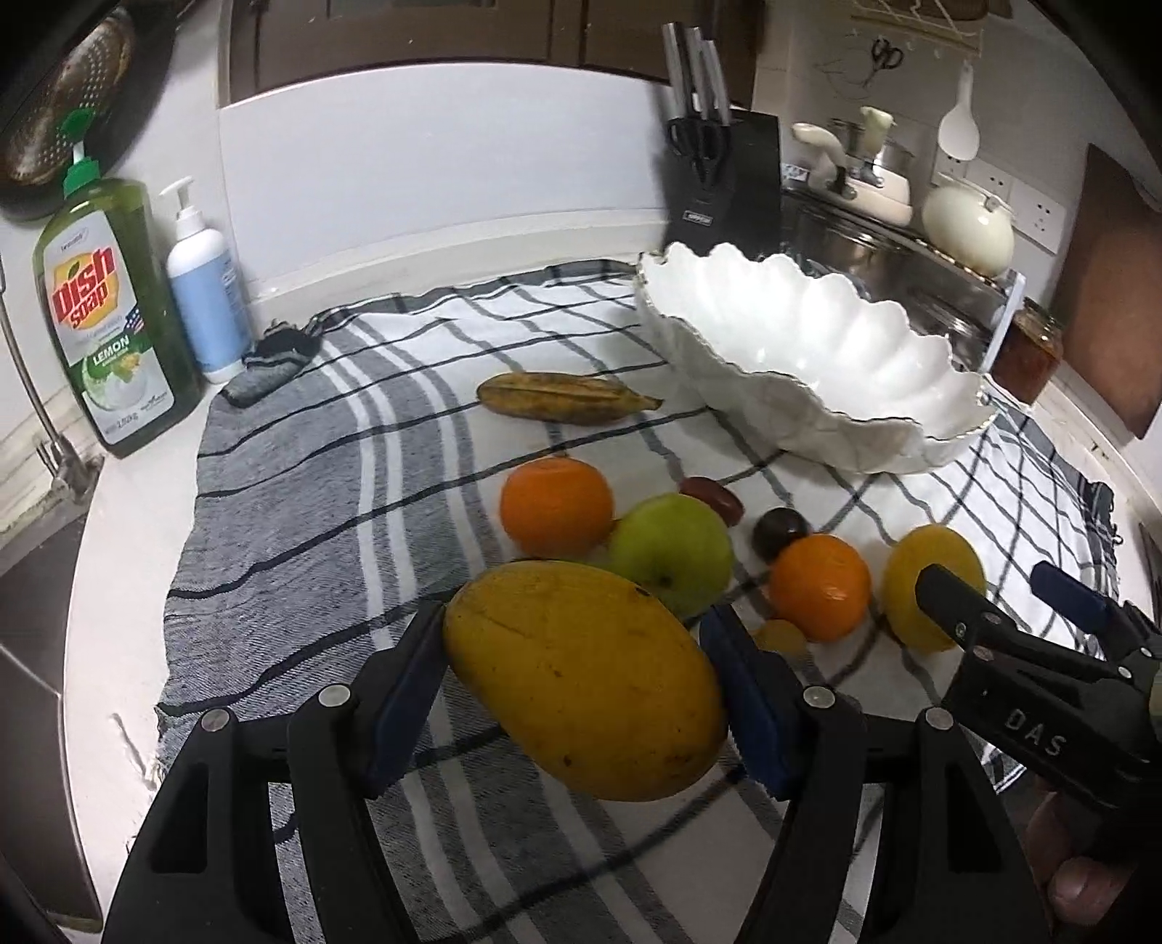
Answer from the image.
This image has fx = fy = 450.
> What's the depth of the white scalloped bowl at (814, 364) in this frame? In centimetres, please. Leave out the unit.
33.9
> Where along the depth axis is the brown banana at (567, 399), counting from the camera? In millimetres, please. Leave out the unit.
245
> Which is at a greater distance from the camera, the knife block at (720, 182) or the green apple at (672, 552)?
knife block
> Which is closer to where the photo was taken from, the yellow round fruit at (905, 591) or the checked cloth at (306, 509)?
yellow round fruit
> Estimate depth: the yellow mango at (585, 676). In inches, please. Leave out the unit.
3.3
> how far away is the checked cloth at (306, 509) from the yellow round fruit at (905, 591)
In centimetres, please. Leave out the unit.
28.7
